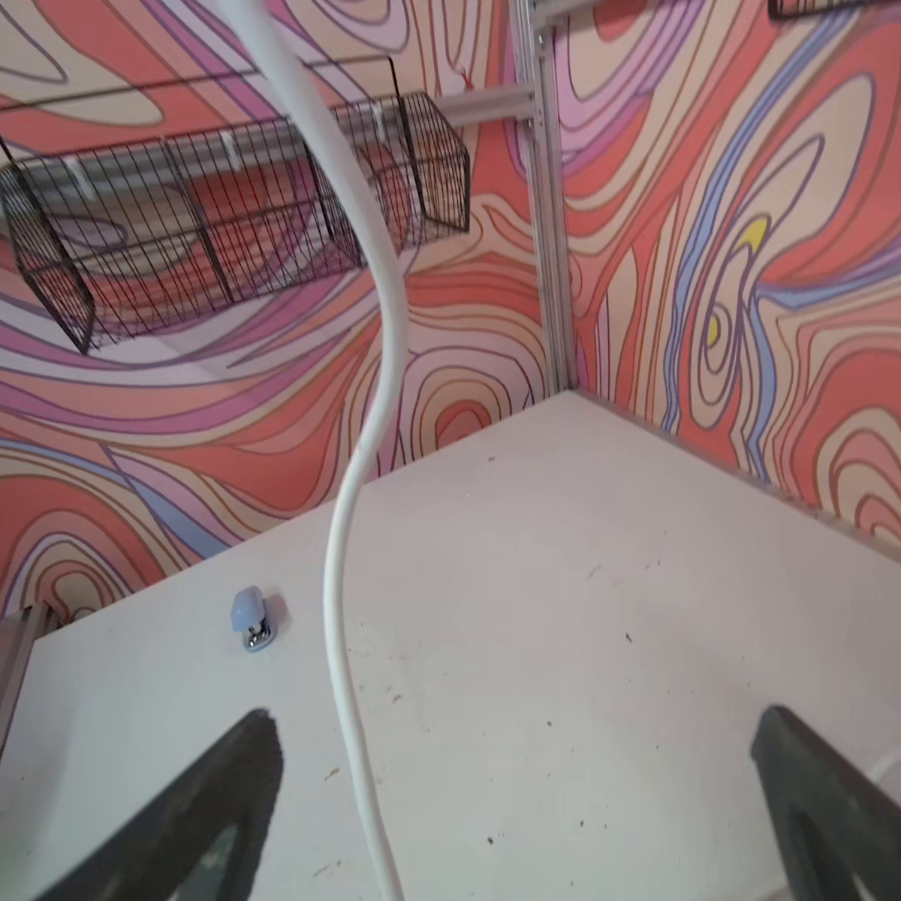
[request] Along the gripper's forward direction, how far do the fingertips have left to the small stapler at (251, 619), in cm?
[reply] Roughly 28.0 cm
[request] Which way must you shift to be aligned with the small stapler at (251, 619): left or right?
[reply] Left
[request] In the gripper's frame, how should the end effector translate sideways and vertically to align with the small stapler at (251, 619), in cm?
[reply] Left: 24.0 cm, down: 24.3 cm
